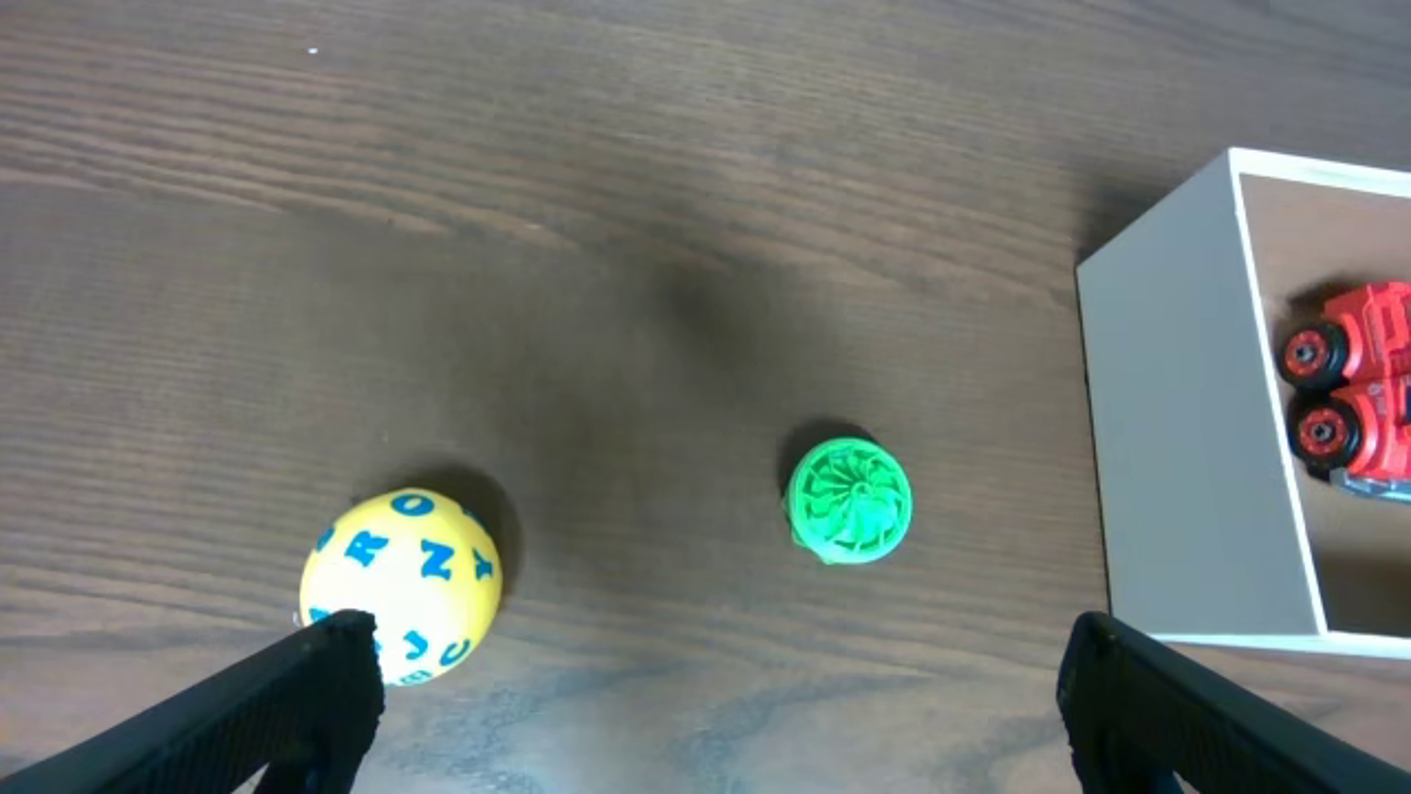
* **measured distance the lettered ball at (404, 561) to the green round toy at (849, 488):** 6.7 in
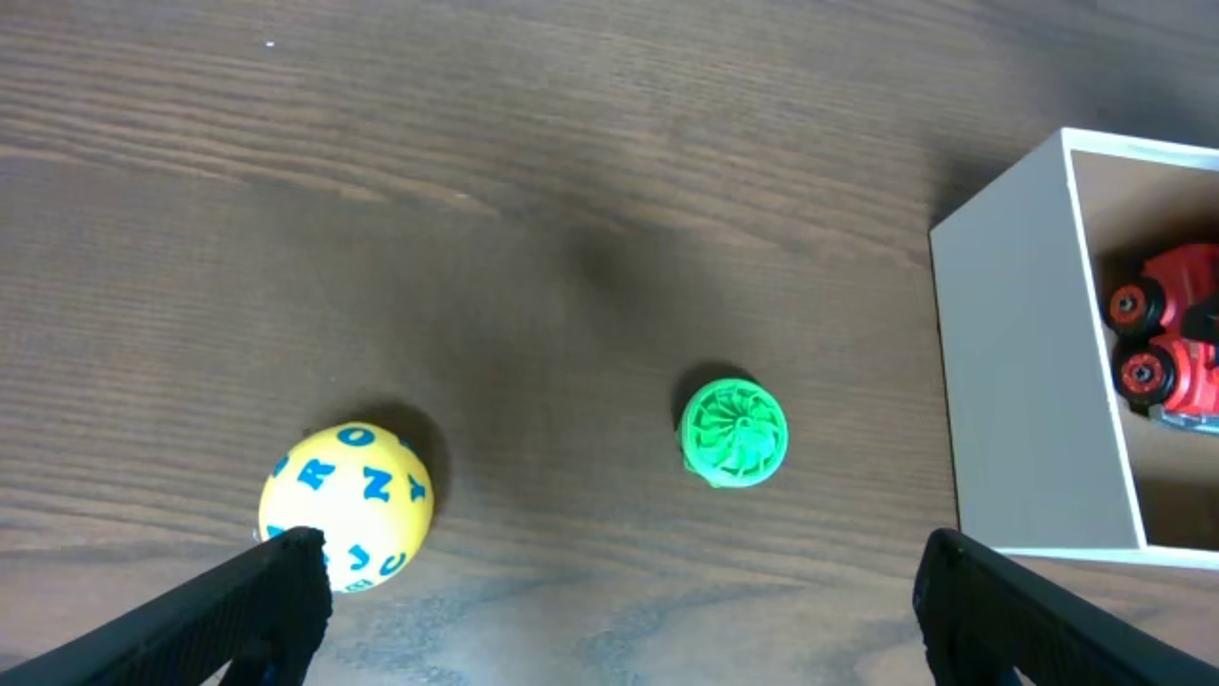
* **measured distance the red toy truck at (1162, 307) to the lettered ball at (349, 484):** 16.7 in
